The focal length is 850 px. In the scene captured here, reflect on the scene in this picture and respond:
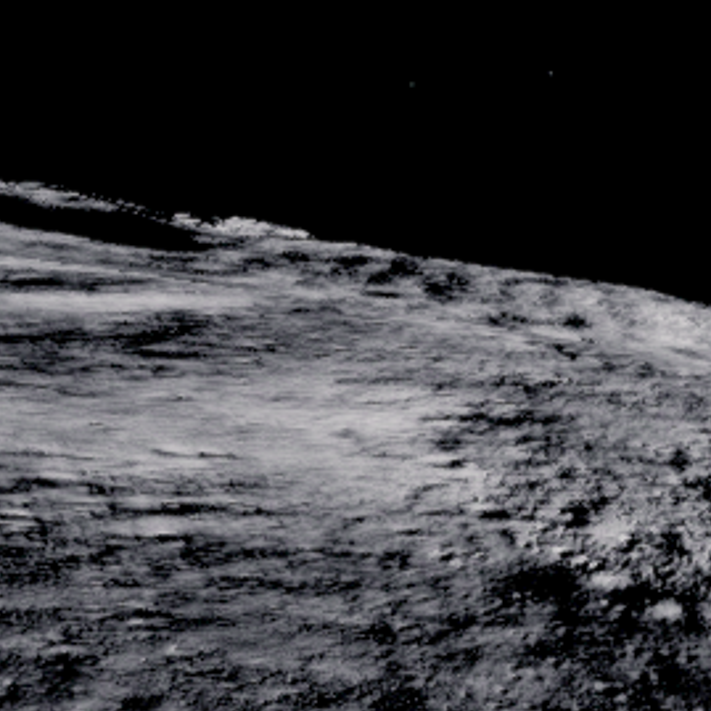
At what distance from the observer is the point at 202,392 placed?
32179mm

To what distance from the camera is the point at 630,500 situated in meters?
25.7

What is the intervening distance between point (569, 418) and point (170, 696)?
30.5 meters

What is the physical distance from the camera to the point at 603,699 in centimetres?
1320

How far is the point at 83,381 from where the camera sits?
29877 millimetres

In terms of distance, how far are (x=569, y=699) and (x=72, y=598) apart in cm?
740

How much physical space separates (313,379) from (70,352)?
10.8 m

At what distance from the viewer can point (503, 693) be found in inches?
498

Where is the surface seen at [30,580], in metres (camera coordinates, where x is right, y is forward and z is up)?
(-4.82, 12.60, -3.29)

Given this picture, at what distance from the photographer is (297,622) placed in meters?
13.4

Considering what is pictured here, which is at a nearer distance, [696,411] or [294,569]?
[294,569]

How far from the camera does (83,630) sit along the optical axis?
1150 centimetres

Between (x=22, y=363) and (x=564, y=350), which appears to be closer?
(x=22, y=363)

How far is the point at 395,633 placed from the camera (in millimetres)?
13869

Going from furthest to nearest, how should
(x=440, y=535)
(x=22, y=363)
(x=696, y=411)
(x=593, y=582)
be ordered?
(x=696, y=411) → (x=22, y=363) → (x=440, y=535) → (x=593, y=582)

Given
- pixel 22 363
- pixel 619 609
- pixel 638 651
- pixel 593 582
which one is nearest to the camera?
pixel 638 651

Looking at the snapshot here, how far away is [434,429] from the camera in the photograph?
1273 inches

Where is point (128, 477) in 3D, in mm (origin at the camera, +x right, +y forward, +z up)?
(-5089, 18915, -2675)

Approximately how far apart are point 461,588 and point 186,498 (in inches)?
238

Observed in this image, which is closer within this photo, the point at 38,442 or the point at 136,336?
the point at 38,442

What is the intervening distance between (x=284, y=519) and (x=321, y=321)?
131ft

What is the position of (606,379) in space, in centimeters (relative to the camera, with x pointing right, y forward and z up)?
(1475, 5073, -131)

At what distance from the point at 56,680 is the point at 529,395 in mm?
34845
